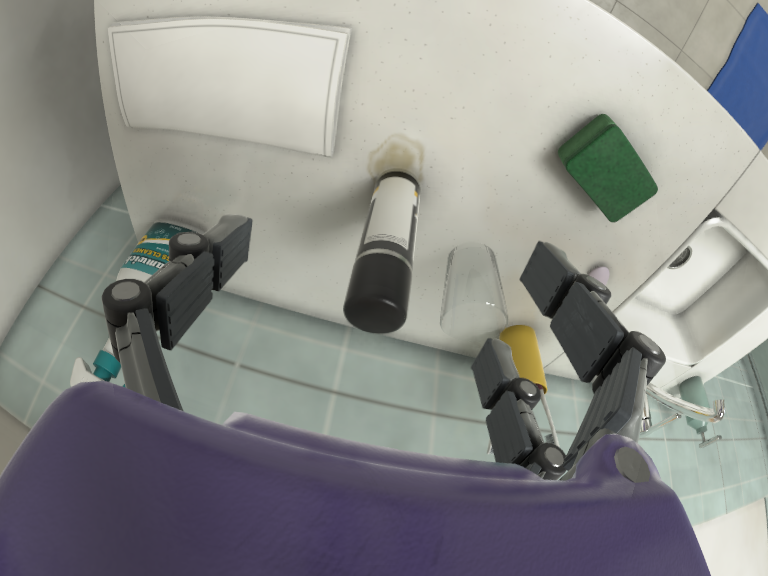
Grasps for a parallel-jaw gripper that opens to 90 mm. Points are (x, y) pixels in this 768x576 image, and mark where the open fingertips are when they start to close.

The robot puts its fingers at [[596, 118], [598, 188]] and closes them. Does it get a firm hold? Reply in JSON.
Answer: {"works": false, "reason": "too_narrow"}

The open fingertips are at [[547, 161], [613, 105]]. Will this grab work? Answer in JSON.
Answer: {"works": false, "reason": "off_balance"}

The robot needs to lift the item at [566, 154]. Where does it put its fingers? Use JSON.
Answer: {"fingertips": [[574, 190], [638, 140]]}

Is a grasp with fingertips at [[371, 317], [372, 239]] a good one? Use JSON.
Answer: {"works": true}

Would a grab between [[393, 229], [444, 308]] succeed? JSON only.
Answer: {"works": false, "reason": "slips"}

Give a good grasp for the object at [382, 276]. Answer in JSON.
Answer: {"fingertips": [[336, 276], [423, 292]]}

